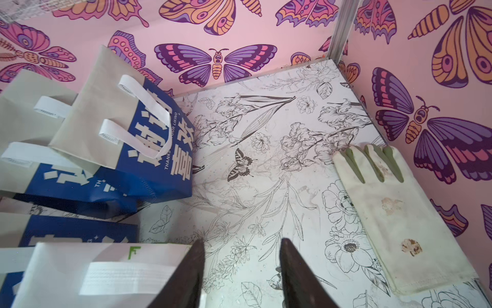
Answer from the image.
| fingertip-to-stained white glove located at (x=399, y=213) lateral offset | Right by 12.0 inches |
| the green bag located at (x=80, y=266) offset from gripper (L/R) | Left by 6.4 inches |
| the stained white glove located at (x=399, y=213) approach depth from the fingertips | 7.5 inches |
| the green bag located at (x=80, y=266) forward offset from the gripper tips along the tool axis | 1.7 inches |
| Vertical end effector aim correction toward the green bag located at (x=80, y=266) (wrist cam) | Down |
